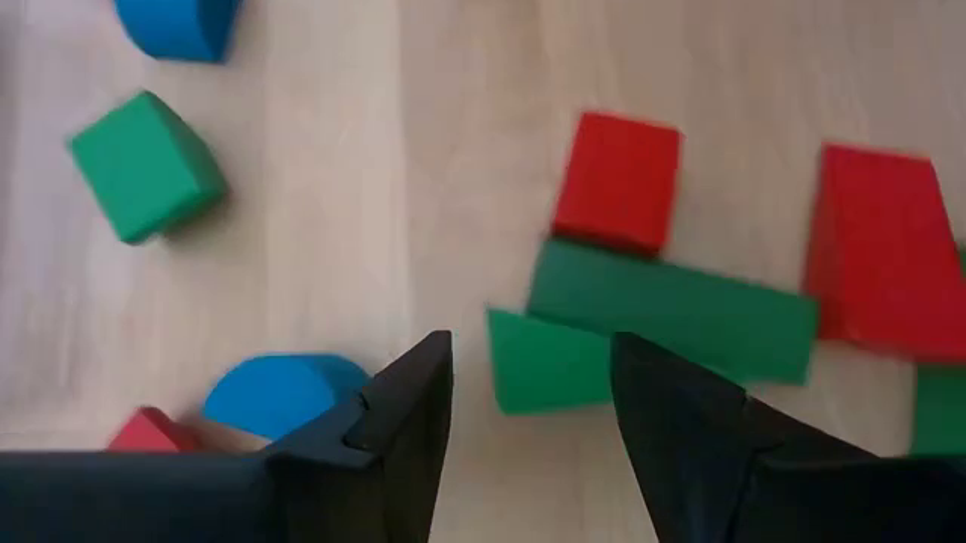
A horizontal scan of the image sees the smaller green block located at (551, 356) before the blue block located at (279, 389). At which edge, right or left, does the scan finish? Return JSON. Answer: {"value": "left"}
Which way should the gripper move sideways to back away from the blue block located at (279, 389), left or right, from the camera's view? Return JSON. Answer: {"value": "right"}
